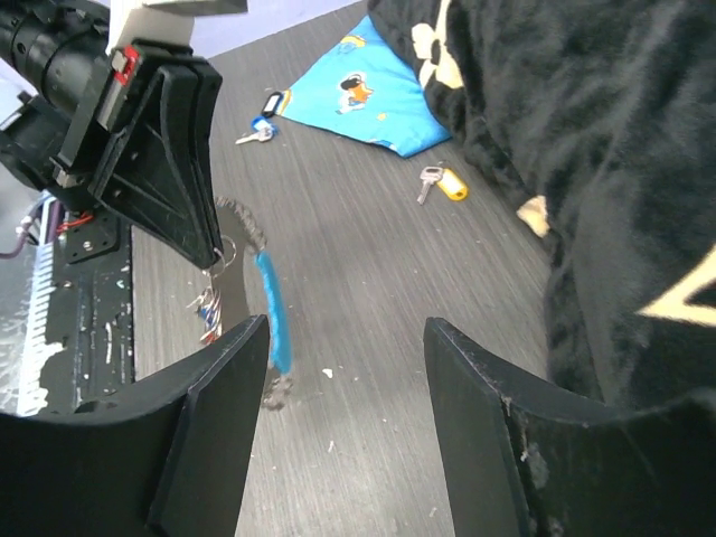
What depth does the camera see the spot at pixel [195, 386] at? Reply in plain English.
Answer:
In this image, the depth of the spot at pixel [195, 386] is roughly 3.4 inches.
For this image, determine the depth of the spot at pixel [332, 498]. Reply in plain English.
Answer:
The range from the camera to the spot at pixel [332, 498] is 13.8 inches.
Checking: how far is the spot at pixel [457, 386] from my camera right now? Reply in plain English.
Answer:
The distance between the lens and the spot at pixel [457, 386] is 4.2 inches.
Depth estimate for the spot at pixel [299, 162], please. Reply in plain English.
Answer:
The scene depth at the spot at pixel [299, 162] is 21.8 inches.
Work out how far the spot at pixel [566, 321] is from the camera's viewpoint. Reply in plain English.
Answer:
The spot at pixel [566, 321] appears at a camera distance of 12.9 inches.
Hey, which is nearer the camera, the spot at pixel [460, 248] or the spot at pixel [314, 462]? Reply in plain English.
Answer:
Of the two, the spot at pixel [460, 248] and the spot at pixel [314, 462], the one nearest the camera is the spot at pixel [314, 462].
